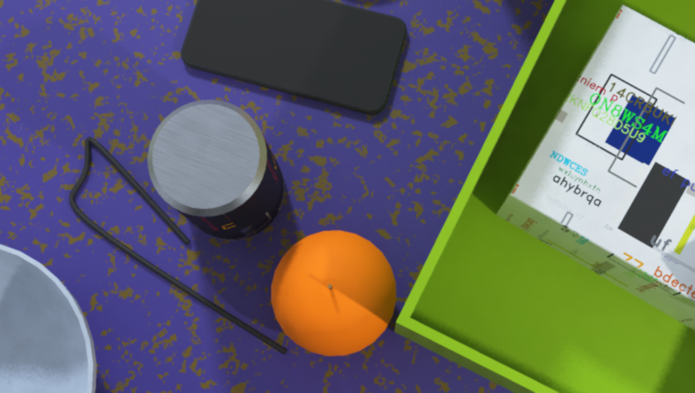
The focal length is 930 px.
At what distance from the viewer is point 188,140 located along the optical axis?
0.573m

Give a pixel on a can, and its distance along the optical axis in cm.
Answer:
[216,169], 56.9 cm

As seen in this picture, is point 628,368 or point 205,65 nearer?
point 628,368

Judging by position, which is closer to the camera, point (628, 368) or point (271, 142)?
point (628, 368)

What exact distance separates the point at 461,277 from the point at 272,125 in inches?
6.94

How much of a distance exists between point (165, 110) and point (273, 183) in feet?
0.428

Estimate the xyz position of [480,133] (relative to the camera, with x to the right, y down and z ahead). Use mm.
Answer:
(97, -46, 680)

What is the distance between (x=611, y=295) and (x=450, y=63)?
204mm

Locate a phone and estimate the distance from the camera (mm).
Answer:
(299, 48), 689 mm

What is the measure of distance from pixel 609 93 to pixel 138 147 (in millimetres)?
335

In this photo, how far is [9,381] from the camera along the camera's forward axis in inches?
25.81

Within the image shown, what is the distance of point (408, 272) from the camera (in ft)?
2.174

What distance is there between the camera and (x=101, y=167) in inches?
27.03

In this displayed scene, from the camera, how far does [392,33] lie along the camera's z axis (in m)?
0.688

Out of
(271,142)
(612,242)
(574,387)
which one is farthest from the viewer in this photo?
(271,142)

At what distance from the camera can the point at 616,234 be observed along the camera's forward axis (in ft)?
1.913

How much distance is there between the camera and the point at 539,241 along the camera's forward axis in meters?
0.660

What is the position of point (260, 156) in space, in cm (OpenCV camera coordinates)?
(-5.3, -2.4, 57.0)

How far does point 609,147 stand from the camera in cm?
59.4
